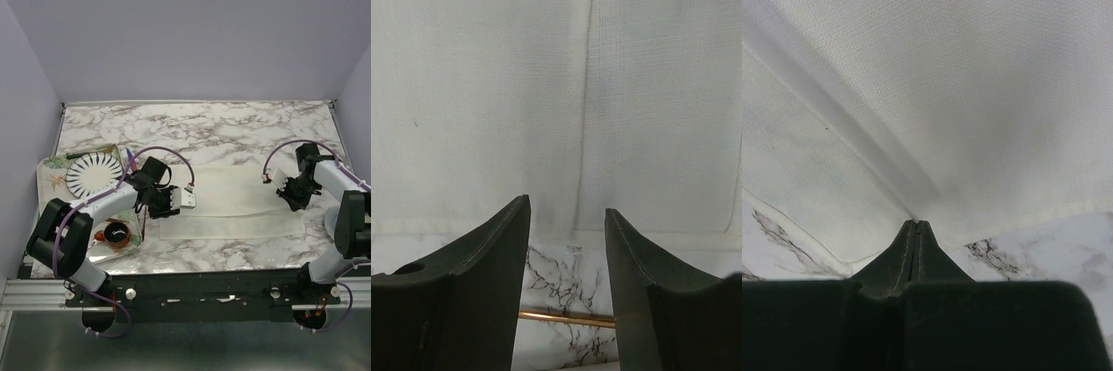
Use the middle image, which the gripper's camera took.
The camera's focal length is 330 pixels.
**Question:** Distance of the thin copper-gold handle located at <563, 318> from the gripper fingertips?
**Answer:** ~8.2cm

